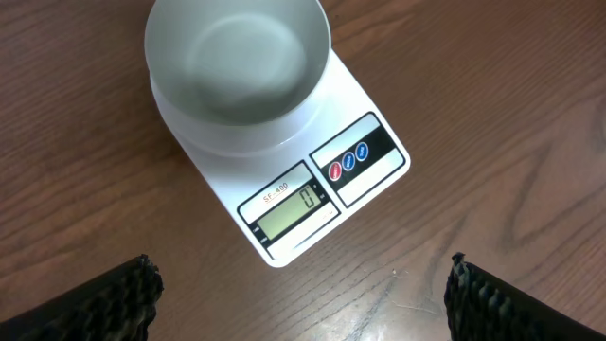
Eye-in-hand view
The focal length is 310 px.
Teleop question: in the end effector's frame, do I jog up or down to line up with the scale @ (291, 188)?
It's down.
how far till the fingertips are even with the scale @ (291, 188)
About 5.8 inches.
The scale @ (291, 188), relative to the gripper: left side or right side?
The scale @ (291, 188)? left.
